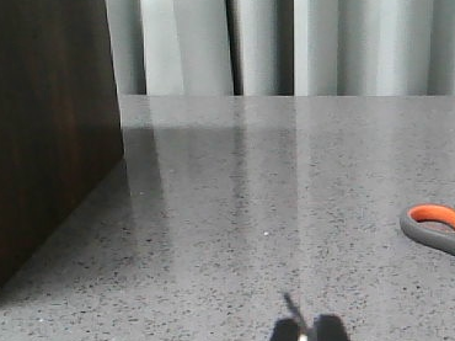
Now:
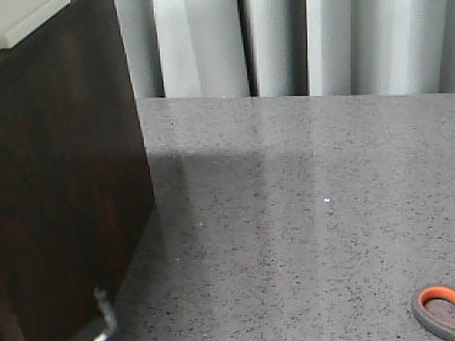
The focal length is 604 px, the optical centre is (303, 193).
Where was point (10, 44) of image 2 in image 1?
out of view
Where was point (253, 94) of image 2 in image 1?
[237, 93]
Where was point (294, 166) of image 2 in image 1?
[276, 137]
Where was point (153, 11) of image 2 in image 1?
[140, 6]
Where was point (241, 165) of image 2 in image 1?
[220, 135]
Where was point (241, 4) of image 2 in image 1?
out of view
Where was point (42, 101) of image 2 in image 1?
out of view
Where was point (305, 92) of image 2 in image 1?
[290, 92]
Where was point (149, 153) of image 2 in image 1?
[124, 125]
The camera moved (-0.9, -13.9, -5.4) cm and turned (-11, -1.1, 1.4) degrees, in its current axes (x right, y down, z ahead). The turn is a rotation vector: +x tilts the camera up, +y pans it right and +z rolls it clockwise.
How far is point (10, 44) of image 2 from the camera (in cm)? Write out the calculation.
In image 1: out of view, so can't triangulate
Depth by eye ≈ 31.5 cm
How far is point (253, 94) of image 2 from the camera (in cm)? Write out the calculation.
In image 1: (237, 93)
Lens distortion: small
With the camera's turn undone = (237, 93) rotated by (11, 1.1, -1.4) degrees = (242, -30)
Shift in y = -30 − 94 = -124 px
Pixels from centre = -30 − 193 = -223 px
Depth = (focal length × move down − pixels from centre × move ahead) ÷ shift = (604 × (-13.9) − (-223) × (-5.4)) ÷ (-124) = (-8395.6 − 1204.2) ÷ (-124) = -9599.8 ÷ (-124) = 77.4 cm
